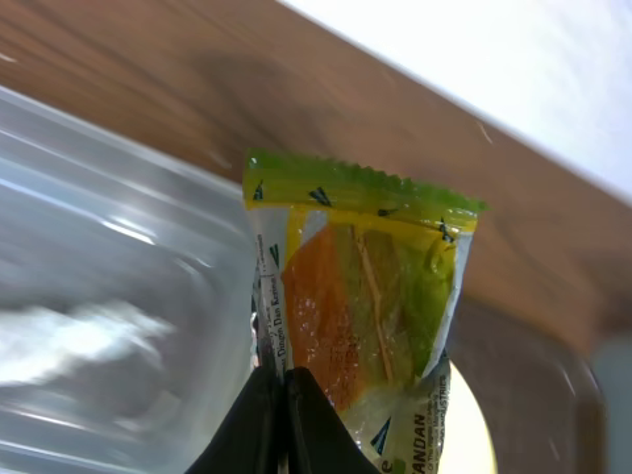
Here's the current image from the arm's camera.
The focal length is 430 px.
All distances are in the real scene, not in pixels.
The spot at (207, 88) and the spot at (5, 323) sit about 209 mm from each other.
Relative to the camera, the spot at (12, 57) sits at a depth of 265 mm.
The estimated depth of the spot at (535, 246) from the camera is 411 mm.
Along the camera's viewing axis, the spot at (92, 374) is 230 mm out.
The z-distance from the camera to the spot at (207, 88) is 319 mm.
